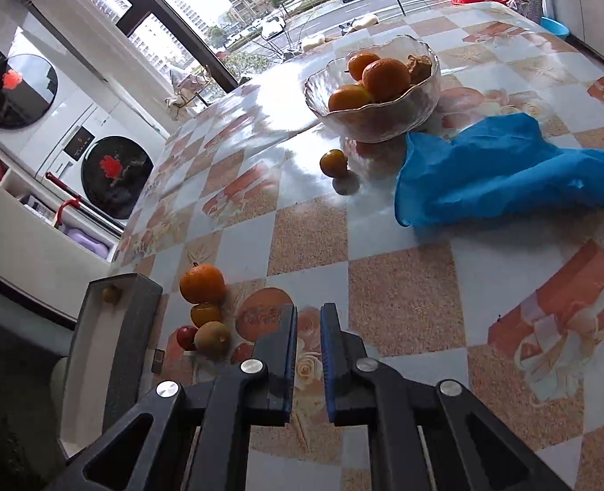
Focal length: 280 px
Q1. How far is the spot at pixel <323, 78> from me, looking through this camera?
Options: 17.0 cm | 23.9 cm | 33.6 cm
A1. 23.9 cm

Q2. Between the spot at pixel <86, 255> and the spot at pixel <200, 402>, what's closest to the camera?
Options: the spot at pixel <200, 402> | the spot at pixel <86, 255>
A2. the spot at pixel <200, 402>

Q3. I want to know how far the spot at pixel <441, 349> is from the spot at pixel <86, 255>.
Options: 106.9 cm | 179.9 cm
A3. 106.9 cm

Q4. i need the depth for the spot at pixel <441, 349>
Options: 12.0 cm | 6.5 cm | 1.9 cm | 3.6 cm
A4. 12.0 cm

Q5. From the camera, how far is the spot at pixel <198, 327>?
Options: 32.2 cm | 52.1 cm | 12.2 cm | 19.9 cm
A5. 19.9 cm

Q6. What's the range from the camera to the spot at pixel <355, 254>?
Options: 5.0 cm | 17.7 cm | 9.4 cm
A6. 17.7 cm

